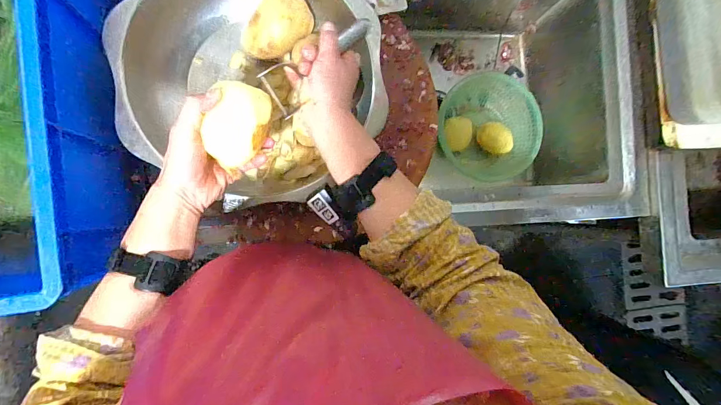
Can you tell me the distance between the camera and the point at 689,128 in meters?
0.718

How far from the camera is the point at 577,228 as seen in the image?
83.3cm

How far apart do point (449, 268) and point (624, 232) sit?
0.617 meters

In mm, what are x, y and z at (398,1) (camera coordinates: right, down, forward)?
(61, -323, 574)

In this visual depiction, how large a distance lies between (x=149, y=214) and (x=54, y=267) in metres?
0.096

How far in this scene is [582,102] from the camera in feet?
2.520

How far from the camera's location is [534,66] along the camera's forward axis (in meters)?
0.900

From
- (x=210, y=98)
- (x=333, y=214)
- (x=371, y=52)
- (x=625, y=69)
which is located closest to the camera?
(x=210, y=98)

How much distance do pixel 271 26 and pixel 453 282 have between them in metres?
0.418

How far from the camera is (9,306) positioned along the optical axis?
1.105 ft

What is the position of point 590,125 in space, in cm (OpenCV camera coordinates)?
(48.4, -16.2, 74.9)

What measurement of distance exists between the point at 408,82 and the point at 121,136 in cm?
42.2

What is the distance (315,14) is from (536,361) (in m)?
0.521

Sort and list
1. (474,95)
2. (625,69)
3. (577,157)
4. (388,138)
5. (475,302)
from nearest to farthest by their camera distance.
(475,302)
(388,138)
(625,69)
(577,157)
(474,95)

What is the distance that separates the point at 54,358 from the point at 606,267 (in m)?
0.968

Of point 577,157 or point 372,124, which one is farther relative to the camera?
point 577,157

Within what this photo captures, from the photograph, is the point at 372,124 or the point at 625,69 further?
the point at 625,69

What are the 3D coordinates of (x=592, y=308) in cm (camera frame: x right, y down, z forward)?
(56.9, 26.0, 87.4)

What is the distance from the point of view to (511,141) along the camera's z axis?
85.7 centimetres

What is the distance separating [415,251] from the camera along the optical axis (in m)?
0.359

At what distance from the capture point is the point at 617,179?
71.5 centimetres

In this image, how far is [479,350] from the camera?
26.5 cm
